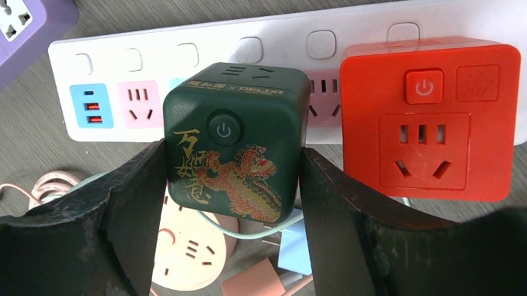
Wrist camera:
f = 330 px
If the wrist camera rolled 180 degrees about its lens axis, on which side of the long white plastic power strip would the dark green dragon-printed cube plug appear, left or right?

Left

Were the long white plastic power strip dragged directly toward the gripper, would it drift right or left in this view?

Right

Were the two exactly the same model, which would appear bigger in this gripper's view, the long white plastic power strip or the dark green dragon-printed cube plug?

The dark green dragon-printed cube plug

